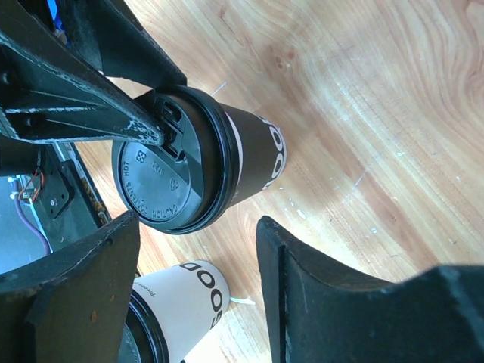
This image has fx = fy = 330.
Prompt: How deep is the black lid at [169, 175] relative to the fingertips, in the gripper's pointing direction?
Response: Around 3.6 cm forward.

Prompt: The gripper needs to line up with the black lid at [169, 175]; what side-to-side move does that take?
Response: Probably 1.7 cm left.

